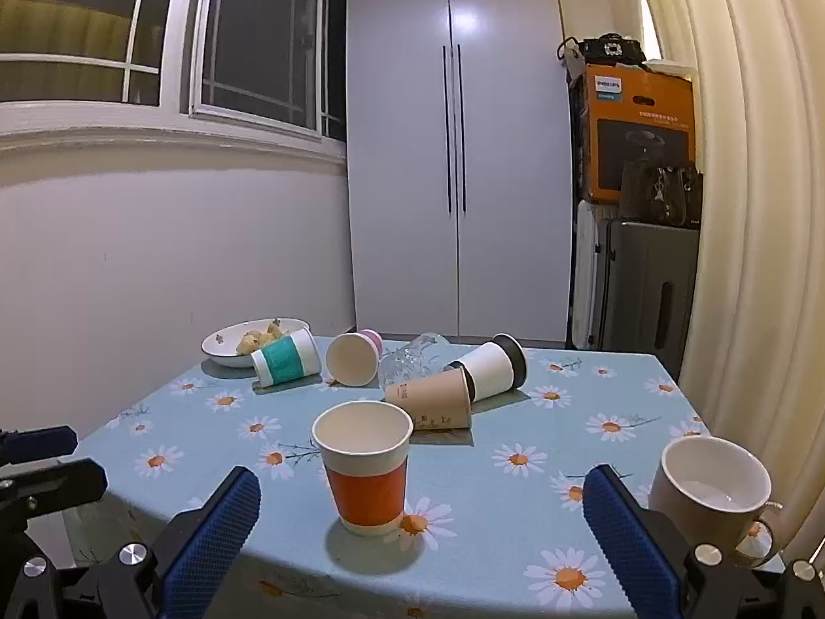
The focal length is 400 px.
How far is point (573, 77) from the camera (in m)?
1.241
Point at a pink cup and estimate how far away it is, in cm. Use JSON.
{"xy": [353, 356], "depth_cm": 55.4}
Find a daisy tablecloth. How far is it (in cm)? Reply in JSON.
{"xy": [528, 555], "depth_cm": 27.4}
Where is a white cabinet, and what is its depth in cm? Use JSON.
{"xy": [456, 136], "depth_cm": 153.9}
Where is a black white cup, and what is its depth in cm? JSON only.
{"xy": [492, 368], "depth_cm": 49.0}
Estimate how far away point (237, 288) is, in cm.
112.5
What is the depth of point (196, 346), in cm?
97.7
